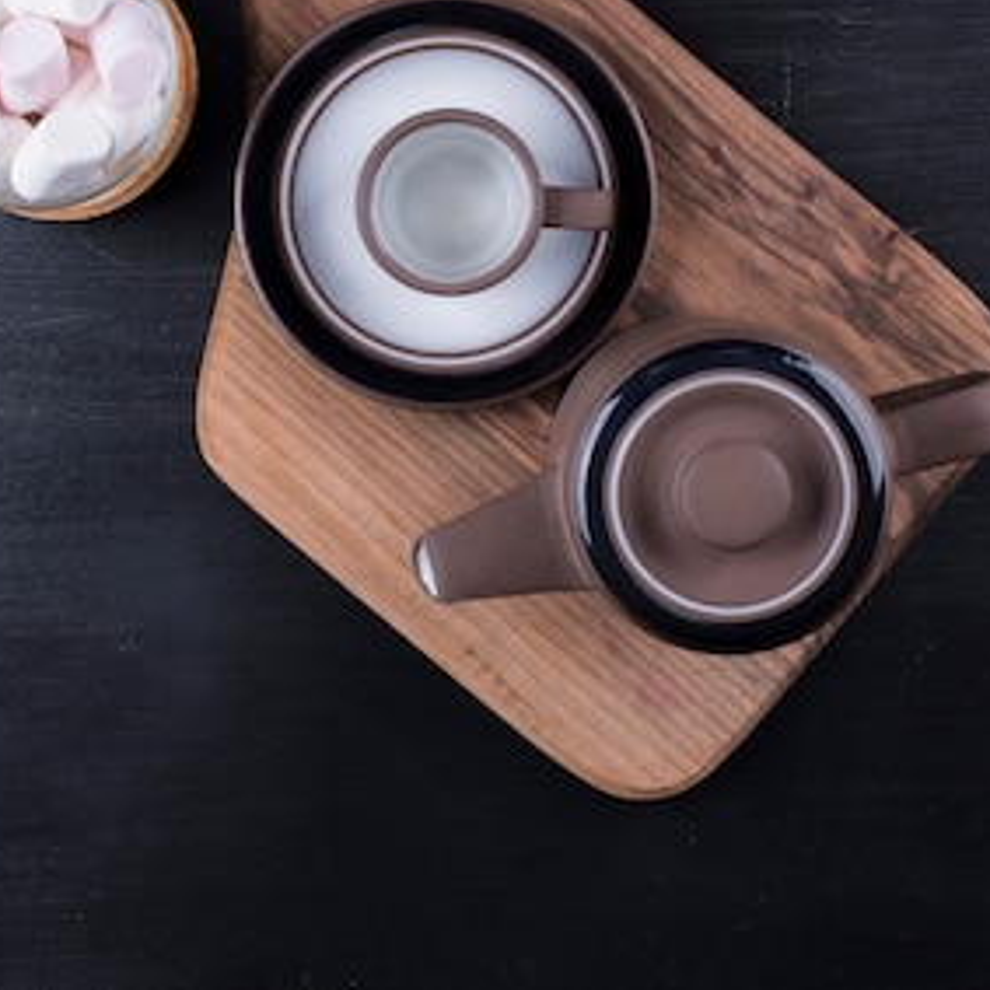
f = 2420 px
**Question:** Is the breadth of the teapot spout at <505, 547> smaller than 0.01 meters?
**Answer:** no

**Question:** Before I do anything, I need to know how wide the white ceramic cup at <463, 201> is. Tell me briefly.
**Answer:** Measured across, the white ceramic cup at <463, 201> comes to 0.087 meters.

